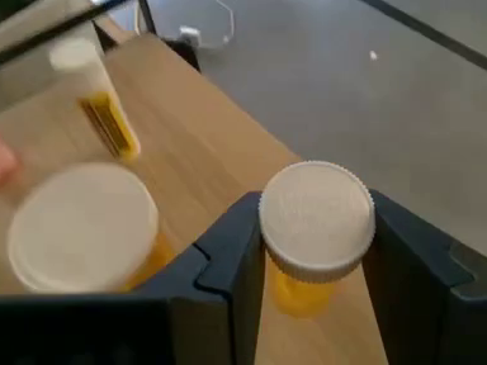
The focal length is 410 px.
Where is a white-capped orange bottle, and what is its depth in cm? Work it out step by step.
Position in the image: (315, 224)
Endpoints: (265, 243), (373, 231)
Size in pixels = sqrt((373 - 265)**2 + (243 - 231)**2) = 109 px
Real size ~ 2.4 cm
Depth = focal length * real size / size in pixels = 410 * 2.4 / 109 = 9.0 cm
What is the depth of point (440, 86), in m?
1.570
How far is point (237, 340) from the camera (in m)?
0.064
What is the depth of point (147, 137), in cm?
23.4
